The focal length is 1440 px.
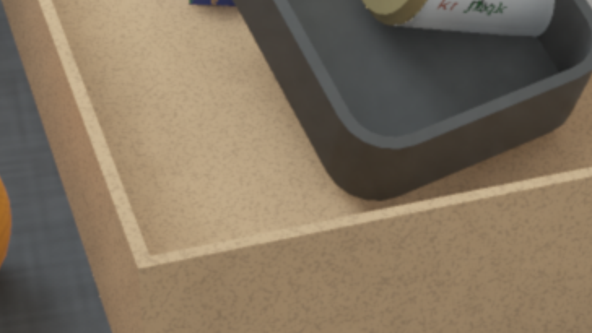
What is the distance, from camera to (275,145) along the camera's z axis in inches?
23.02

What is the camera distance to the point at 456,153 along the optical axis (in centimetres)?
54.5

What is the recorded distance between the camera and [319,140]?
1.812 feet

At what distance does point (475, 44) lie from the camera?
0.59 m

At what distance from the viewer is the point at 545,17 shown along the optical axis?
0.57 meters
